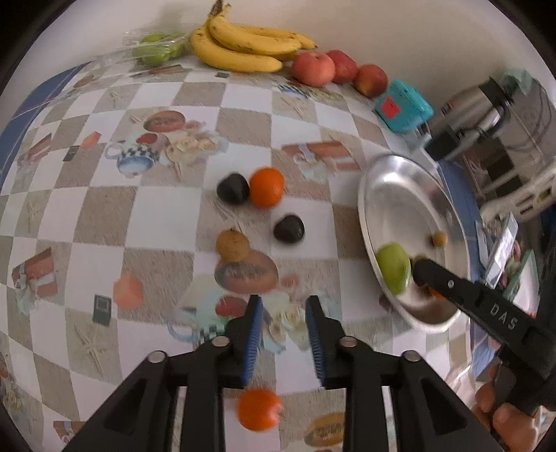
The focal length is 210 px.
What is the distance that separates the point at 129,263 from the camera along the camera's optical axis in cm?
14.5

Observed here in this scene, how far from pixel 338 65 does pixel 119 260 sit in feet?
1.45

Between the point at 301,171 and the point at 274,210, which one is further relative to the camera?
the point at 301,171

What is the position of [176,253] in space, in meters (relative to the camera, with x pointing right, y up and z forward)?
(-0.087, -0.007, 0.160)

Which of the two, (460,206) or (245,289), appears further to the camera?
(460,206)

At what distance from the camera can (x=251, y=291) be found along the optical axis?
0.17 metres

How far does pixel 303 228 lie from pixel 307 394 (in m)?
0.15

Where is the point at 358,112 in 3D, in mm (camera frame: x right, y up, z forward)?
(132, 227, 300)

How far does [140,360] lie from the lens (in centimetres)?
12.4

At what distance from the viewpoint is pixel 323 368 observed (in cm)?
6.8

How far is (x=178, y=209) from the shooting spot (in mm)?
172

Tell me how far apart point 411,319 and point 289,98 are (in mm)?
320

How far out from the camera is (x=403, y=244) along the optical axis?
0.24 metres

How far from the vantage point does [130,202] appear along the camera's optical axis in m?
0.16

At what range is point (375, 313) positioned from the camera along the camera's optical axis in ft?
0.65

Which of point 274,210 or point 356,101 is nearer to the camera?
point 274,210

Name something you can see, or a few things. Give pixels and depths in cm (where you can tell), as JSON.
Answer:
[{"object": "brown fruit", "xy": [232, 245], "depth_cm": 15.7}, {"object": "orange", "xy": [258, 409], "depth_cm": 11.6}, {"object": "kettle", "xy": [486, 104]}]

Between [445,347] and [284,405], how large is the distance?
24.6cm
